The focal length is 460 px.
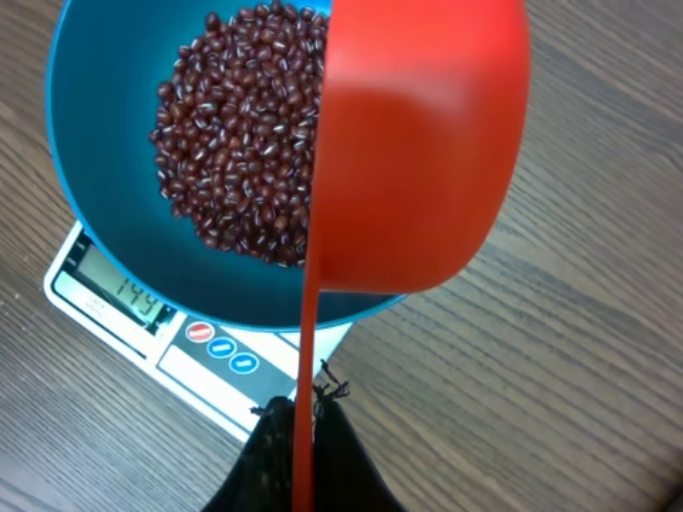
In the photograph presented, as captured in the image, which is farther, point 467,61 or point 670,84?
point 670,84

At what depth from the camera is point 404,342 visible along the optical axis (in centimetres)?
26.0

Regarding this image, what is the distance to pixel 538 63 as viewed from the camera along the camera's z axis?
0.261m

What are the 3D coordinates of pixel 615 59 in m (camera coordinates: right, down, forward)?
(0.151, -0.109, 0.261)

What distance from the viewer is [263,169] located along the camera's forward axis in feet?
0.658

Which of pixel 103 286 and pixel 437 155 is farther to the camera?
pixel 103 286

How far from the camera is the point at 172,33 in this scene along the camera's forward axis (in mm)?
204

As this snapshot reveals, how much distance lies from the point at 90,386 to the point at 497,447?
0.767 feet

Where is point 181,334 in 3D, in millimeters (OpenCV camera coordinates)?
(-86, 42, 242)

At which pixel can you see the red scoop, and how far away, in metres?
(423, 142), 0.080 metres

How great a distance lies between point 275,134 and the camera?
0.651ft

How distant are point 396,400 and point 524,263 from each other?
0.104 m

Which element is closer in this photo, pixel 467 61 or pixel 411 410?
pixel 467 61

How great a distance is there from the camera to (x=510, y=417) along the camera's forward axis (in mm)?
260

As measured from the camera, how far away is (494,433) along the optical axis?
26.0cm

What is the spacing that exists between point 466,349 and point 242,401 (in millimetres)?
125

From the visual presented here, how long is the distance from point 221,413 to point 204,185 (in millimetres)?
123

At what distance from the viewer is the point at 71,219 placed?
25.9 cm
